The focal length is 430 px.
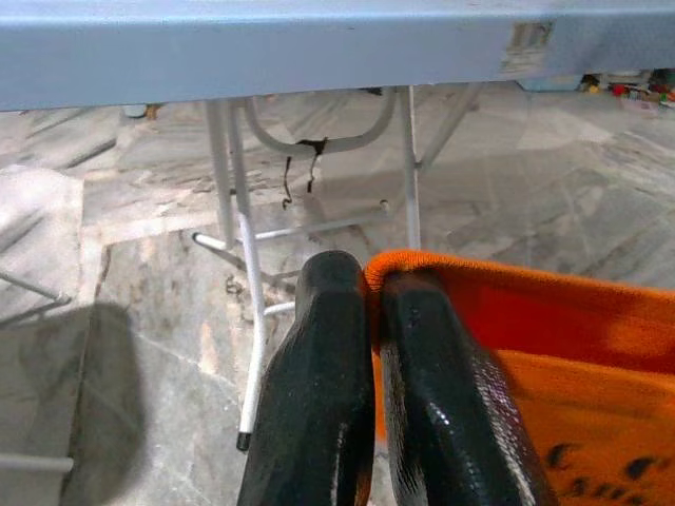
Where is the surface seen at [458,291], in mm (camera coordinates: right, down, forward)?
(27, 9, 99)

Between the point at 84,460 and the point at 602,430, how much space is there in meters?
0.900

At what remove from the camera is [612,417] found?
101 millimetres

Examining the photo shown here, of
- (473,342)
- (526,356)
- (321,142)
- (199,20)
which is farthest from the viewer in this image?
(321,142)

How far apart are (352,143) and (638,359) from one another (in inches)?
28.81

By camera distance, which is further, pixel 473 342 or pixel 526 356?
pixel 526 356

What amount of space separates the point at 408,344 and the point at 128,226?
1.266m

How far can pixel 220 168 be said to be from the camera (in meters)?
0.685

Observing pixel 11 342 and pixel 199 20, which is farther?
pixel 11 342

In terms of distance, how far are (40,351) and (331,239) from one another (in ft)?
2.345

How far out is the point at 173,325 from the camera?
954mm

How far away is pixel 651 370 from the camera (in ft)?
0.362

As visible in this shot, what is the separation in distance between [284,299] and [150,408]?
1.184 feet

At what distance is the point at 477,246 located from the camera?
3.942 feet

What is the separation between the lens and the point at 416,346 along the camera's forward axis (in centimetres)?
6.6

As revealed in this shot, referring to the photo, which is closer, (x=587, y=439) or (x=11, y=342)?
(x=587, y=439)

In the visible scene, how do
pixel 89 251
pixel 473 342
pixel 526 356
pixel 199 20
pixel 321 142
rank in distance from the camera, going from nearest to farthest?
pixel 473 342
pixel 526 356
pixel 199 20
pixel 321 142
pixel 89 251

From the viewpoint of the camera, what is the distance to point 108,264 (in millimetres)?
1073

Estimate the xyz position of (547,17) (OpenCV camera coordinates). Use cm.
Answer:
(14.5, -16.6, 29.8)

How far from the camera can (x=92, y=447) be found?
2.537 feet

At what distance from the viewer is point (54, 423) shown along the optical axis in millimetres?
799

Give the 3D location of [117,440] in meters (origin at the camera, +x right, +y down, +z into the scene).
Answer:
(-0.413, 0.345, 0.782)

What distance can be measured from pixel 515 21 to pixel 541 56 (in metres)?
0.039
